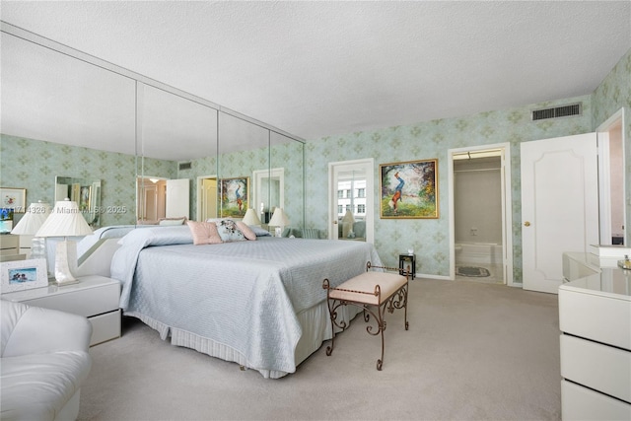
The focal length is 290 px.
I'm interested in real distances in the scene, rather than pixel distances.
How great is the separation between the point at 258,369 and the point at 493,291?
3483 millimetres

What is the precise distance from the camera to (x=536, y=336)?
2.46 m

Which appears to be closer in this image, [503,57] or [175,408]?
[175,408]

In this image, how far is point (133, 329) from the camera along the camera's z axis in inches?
103

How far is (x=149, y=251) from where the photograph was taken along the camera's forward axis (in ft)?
8.40

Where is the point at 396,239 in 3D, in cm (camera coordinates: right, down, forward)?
(142, 50, 504)

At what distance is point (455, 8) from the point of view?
7.14ft

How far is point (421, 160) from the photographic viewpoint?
480 centimetres

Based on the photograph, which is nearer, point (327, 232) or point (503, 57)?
point (503, 57)

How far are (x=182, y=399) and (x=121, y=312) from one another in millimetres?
1418

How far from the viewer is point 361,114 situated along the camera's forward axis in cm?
443

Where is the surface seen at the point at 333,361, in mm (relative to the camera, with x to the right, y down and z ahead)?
(132, 1088, 2080)

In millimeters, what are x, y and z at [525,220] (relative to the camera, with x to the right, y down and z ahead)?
(2895, 136, 3967)

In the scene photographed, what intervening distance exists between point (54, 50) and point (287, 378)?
3.34 meters

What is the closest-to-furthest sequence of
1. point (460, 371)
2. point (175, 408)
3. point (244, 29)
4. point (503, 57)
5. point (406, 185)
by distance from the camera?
point (175, 408) → point (460, 371) → point (244, 29) → point (503, 57) → point (406, 185)

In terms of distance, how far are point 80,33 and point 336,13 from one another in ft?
7.02

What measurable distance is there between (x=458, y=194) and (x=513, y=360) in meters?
6.56

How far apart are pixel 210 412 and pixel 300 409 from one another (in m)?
0.47

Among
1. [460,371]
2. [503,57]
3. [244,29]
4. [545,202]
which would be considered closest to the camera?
[460,371]

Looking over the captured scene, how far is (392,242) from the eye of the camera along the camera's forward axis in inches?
200

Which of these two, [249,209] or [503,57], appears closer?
[503,57]

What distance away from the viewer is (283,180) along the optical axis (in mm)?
5344

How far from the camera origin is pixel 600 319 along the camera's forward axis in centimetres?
124
